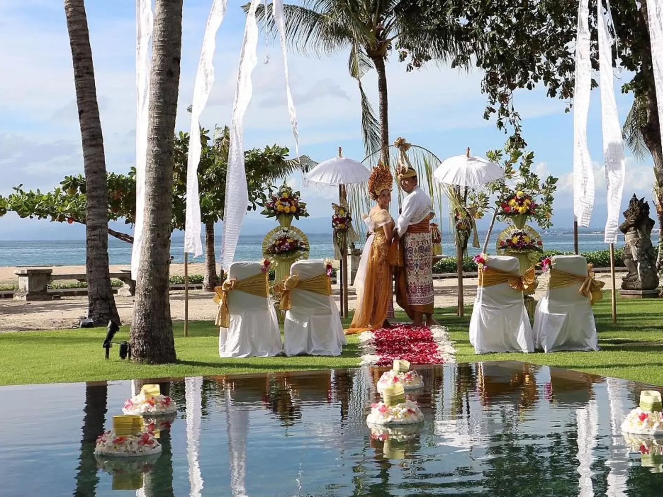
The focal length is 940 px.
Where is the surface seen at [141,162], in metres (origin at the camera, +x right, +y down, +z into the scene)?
(-2.02, -0.91, 10.05)

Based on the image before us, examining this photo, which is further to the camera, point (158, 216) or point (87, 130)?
point (87, 130)

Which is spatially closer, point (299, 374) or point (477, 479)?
point (477, 479)

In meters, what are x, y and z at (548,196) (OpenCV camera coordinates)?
(6.32, -1.51, 26.93)

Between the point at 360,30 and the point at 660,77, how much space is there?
41.4 feet

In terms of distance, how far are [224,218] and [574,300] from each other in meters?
4.19

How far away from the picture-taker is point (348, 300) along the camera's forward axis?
2066 centimetres

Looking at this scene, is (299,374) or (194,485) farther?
(299,374)

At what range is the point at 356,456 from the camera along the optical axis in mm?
5100

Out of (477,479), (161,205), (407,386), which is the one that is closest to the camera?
(477,479)

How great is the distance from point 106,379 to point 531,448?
16.1 feet

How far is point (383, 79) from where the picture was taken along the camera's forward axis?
2228 centimetres

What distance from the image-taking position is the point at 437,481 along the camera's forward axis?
4.48 m

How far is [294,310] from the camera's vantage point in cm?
1111

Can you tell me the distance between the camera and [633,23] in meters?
15.4

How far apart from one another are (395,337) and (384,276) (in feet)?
4.16

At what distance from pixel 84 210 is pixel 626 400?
16.2 metres

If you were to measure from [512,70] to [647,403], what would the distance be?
1197 centimetres

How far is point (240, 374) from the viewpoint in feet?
28.4

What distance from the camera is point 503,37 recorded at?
15840mm

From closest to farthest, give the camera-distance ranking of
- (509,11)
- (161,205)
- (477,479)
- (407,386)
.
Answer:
(477,479), (407,386), (161,205), (509,11)

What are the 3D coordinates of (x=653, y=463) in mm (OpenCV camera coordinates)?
(1637, 1095, 4701)

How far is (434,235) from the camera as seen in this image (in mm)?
13590
